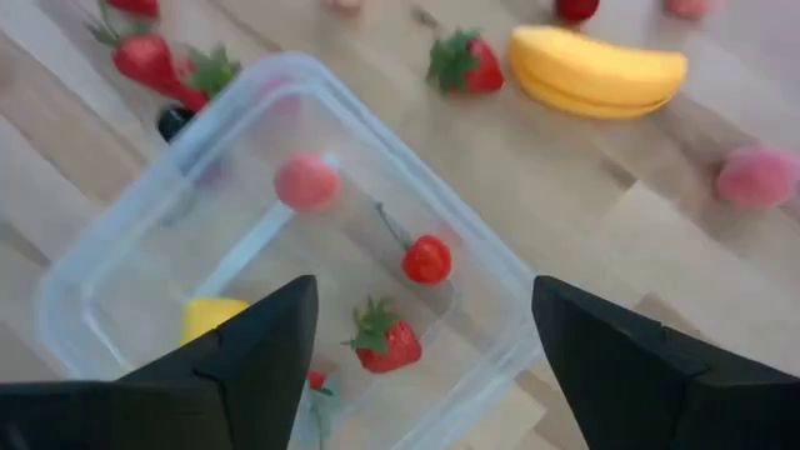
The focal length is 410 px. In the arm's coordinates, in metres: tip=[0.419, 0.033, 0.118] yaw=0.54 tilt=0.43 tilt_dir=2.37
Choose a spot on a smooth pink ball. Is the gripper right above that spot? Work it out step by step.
Smooth pink ball: pixel (759, 174)
Spot straight below the gripper: (442, 271)
Error right in the image ≈ 0.158 m
Error up in the image ≈ 0.048 m
Image right, in the arm's axes = (cos(yaw), sin(yaw)) = (cos(0.54), sin(0.54)) = (0.858, 0.514)
Image up, in the arm's axes = (-sin(yaw), cos(yaw)) = (-0.514, 0.858)
Move = error right × image right + error up × image up = 0.158 × (0.858, 0.514) + 0.048 × (-0.514, 0.858) = (0.111, 0.122) m
New position = tip + move = (0.419, 0.033) + (0.111, 0.122) = (0.530, 0.155) m
Distance to move = √(0.111² + 0.122²) = 0.165 m
Lined up (within 0.02 m)? 0.165 ≥ 0.02, so no
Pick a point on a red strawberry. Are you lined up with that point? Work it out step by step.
Red strawberry: pixel (465, 66)
Spot straight below the gripper: (442, 271)
Error right in the image ≈ 0.013 m
Error up in the image ≈ 0.104 m
Image right, in the arm's axes = (cos(yaw), sin(yaw)) = (cos(0.54), sin(0.54)) = (0.858, 0.514)
Image up, in the arm's axes = (-sin(yaw), cos(yaw)) = (-0.514, 0.858)
Move = error right × image right + error up × image up = 0.013 × (0.858, 0.514) + 0.104 × (-0.514, 0.858) = (-0.042, 0.096) m
New position = tip + move = (0.419, 0.033) + (-0.042, 0.096) = (0.377, 0.129) m
Distance to move = √((-0.042)² + 0.096²) = 0.105 m
Lined up (within 0.02 m)? 0.105 ≥ 0.02, so no
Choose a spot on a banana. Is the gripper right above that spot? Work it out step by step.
Banana: pixel (595, 79)
Spot straight below the gripper: (442, 271)
Error right in the image ≈ 0.077 m
Error up in the image ≈ 0.096 m
Image right, in the arm's axes = (cos(yaw), sin(yaw)) = (cos(0.54), sin(0.54)) = (0.858, 0.514)
Image up, in the arm's axes = (-sin(yaw), cos(yaw)) = (-0.514, 0.858)
Move = error right × image right + error up × image up = 0.077 × (0.858, 0.514) + 0.096 × (-0.514, 0.858) = (0.017, 0.122) m
New position = tip + move = (0.419, 0.033) + (0.017, 0.122) = (0.436, 0.155) m
Distance to move = √(0.017² + 0.122²) = 0.123 m
Lined up (within 0.02 m)? 0.123 ≥ 0.02, so no
